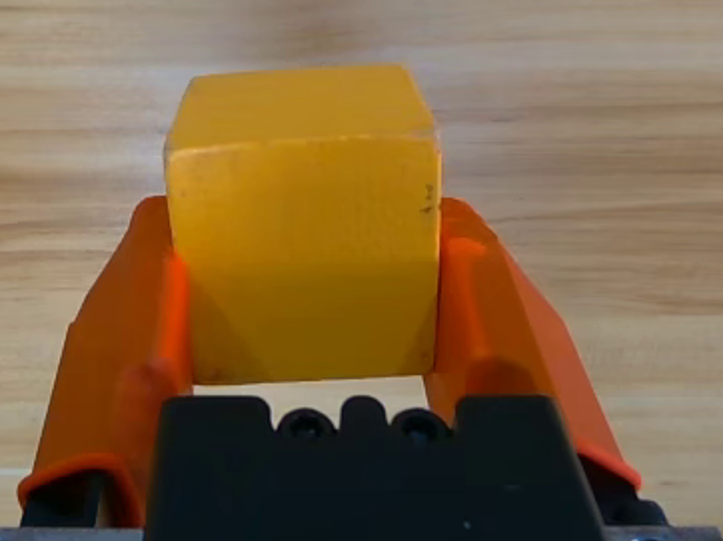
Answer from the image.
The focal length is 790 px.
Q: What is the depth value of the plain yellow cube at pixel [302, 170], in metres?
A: 0.116 m.
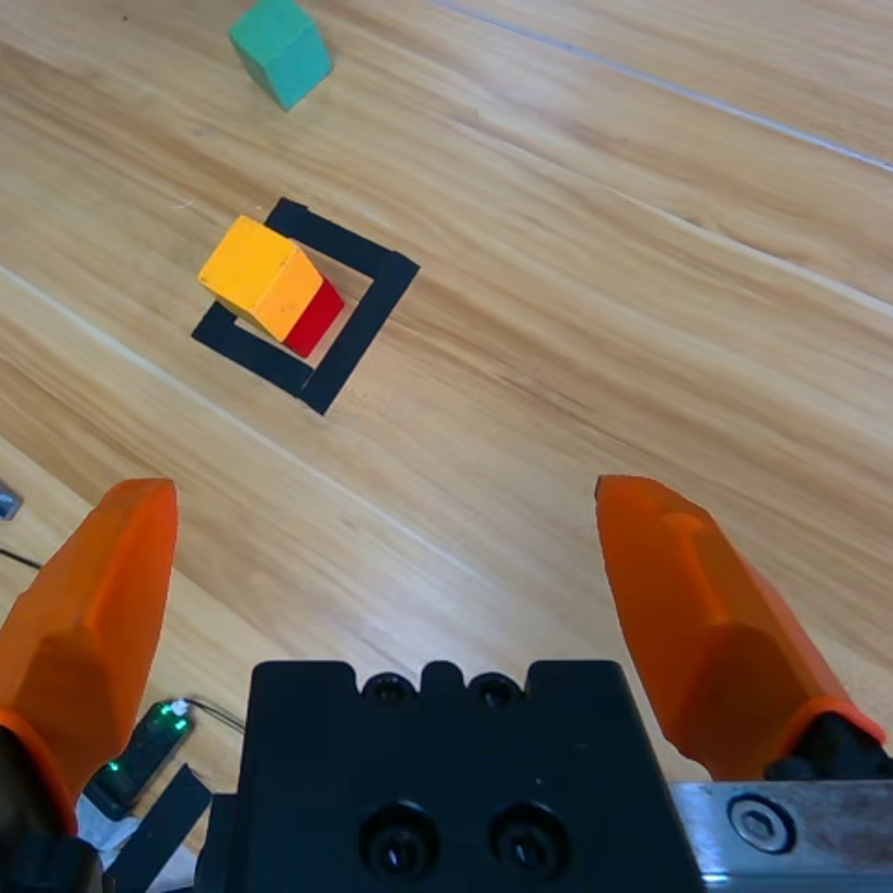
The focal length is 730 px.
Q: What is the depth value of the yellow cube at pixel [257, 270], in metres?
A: 0.351 m.
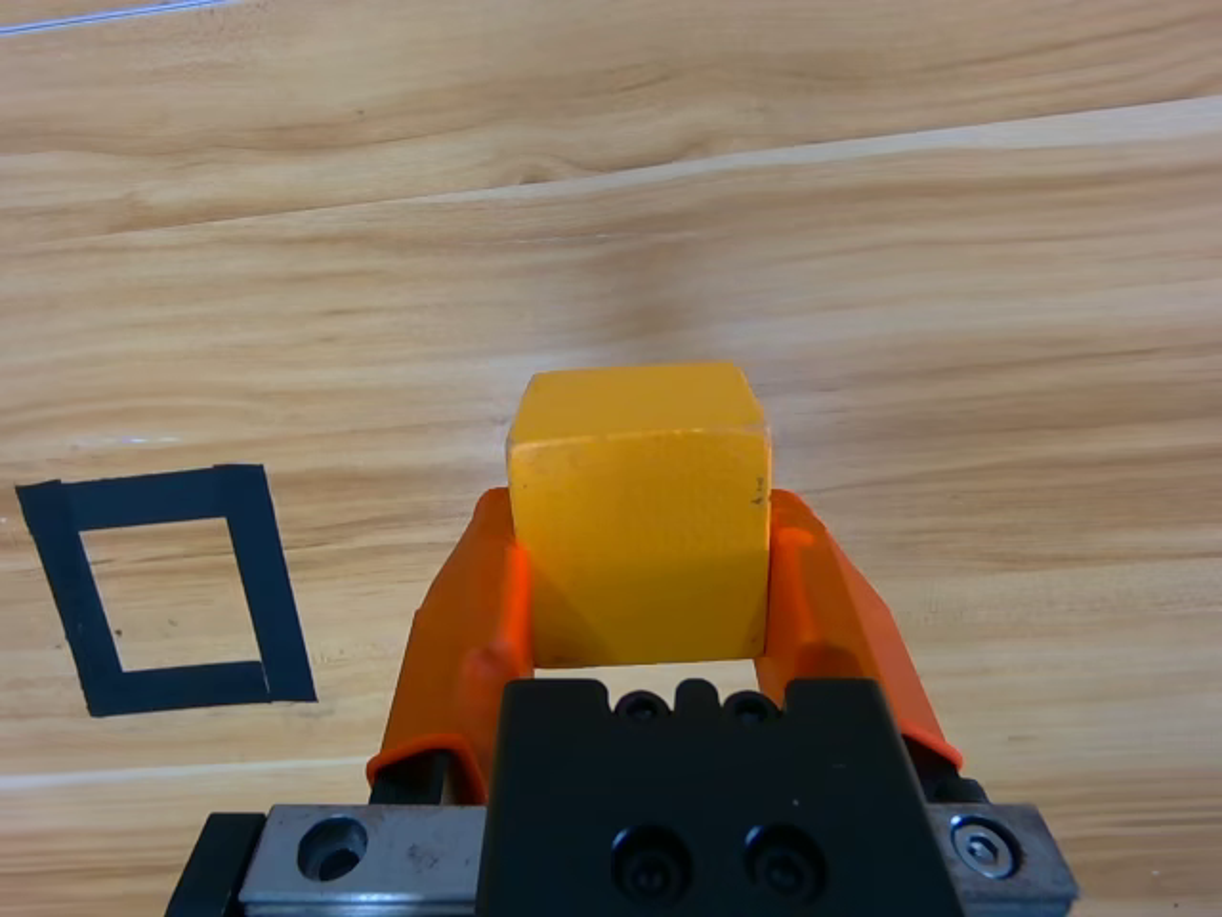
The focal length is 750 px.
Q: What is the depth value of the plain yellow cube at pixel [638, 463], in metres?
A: 0.116 m.
